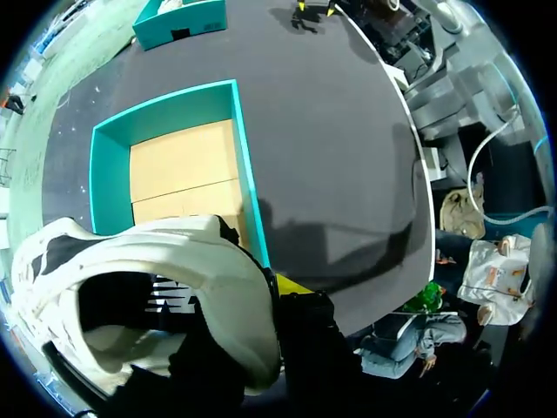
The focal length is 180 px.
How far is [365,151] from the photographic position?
1.452 feet

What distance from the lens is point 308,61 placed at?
1.396ft

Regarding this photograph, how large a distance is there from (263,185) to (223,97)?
0.662 feet

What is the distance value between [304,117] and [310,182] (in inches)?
6.51

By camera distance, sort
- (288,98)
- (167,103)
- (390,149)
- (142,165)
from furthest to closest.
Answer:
(390,149) > (288,98) > (142,165) > (167,103)

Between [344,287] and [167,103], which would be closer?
[167,103]

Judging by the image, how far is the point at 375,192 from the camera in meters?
0.44

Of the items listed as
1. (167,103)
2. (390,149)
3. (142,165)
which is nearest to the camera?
(167,103)

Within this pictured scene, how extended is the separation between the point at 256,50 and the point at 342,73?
0.28 m

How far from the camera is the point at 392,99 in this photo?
478mm

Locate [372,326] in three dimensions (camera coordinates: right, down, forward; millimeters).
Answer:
(968, 1134, 1312)

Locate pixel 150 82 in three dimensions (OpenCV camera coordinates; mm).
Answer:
(-349, -362, 347)

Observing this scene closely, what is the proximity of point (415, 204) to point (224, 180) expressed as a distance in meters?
0.59

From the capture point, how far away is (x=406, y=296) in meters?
0.47

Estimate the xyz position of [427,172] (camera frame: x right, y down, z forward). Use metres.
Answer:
(0.583, -0.133, 0.499)

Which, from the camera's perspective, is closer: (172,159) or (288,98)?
(172,159)

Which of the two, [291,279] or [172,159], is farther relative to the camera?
[291,279]

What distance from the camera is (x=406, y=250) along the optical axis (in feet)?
1.52

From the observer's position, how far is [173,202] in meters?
0.36

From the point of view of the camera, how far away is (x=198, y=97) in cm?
26.7

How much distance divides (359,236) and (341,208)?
0.294ft

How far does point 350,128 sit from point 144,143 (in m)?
0.53

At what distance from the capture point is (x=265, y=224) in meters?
0.39
